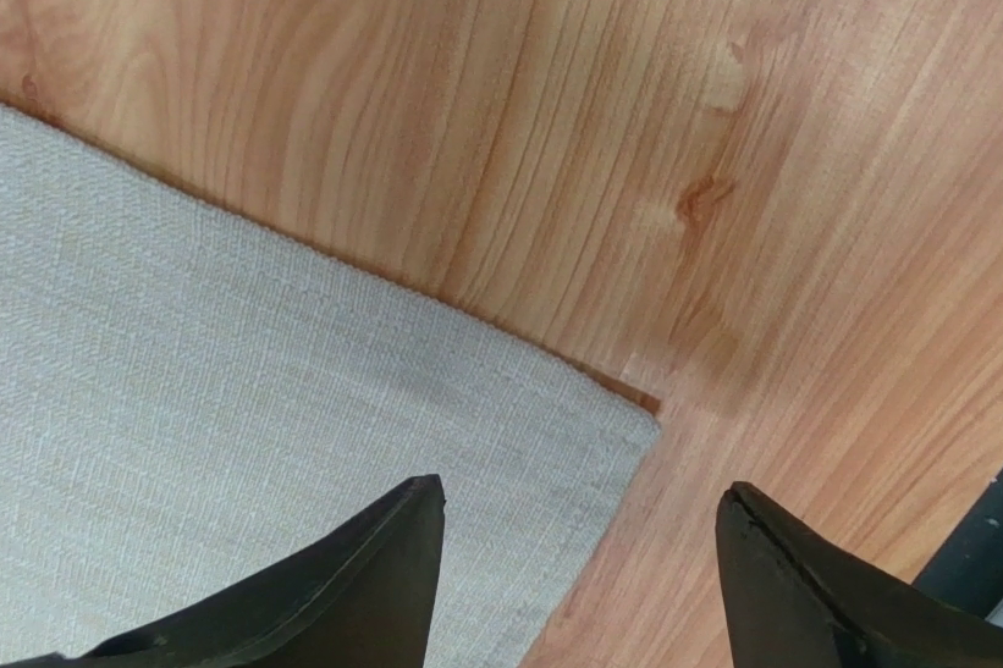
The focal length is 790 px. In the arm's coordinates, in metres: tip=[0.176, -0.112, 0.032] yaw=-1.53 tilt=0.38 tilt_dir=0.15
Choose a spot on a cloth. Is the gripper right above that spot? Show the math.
Cloth: at (125, 391)
Where the gripper would land: (581, 435)
Offset right in the picture: about -0.099 m
Offset up in the picture: about 0.010 m
Picture right, in the arm's axes = (cos(yaw), sin(yaw)) = (cos(-1.53), sin(-1.53)) = (0.041, -0.999)
Picture up, in the arm's axes = (-sin(yaw), cos(yaw)) = (0.999, 0.041)
Move = offset right * picture right + offset up * picture up = -0.099 * (0.041, -0.999) + 0.010 * (0.999, 0.041) = (0.006, 0.099) m
New position = tip + move = (0.176, -0.112) + (0.006, 0.099) = (0.182, -0.013) m
Distance to move = sqrt(0.006^2 + 0.099^2) = 0.099 m
Lined up (within 0.02 m)? 0.099 >= 0.02, so no
